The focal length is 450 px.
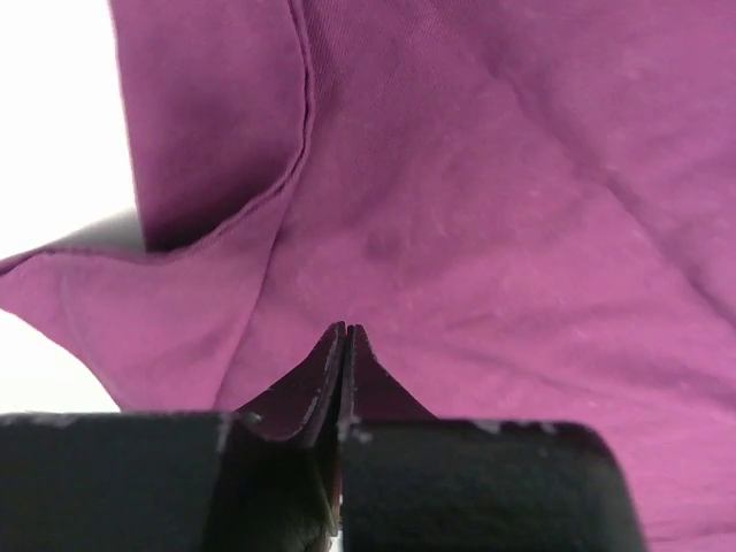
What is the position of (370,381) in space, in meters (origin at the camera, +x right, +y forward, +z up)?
(0.001, 0.095, -0.021)

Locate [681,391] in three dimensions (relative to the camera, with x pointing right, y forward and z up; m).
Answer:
(0.167, 0.237, -0.059)

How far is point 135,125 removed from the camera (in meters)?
0.134

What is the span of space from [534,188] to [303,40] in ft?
0.278

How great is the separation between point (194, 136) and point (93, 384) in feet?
0.619

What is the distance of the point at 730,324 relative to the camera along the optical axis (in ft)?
0.642

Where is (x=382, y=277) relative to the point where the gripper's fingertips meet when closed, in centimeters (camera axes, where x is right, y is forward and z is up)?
(1.2, 3.1, 1.9)

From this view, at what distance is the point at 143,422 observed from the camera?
0.033m

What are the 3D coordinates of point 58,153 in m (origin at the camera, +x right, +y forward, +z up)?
(-0.100, 0.146, 0.042)

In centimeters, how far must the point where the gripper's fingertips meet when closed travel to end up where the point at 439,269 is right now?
4.9

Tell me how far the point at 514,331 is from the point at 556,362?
36mm

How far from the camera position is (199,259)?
16.0 cm

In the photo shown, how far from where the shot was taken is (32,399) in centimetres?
27.0

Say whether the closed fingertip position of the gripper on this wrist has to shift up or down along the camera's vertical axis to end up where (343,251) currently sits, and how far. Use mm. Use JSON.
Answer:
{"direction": "up", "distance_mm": 28}

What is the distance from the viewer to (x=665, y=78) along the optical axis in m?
0.122

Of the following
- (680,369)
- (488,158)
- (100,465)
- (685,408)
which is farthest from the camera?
(685,408)

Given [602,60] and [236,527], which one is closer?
[236,527]

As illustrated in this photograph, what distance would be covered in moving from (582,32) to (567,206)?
0.185ft

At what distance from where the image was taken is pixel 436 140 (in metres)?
0.137

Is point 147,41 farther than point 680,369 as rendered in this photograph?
No

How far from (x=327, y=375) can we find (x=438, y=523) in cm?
7.0

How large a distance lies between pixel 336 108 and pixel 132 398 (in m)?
0.178

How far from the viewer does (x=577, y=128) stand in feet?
0.435

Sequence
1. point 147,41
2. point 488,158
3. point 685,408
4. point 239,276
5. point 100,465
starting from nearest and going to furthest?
point 100,465, point 147,41, point 488,158, point 239,276, point 685,408

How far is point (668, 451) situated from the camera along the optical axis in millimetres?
291

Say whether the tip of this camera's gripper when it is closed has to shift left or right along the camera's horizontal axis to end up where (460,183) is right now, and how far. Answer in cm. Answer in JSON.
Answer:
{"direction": "right", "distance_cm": 3.6}

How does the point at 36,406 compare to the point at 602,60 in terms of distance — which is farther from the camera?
the point at 36,406
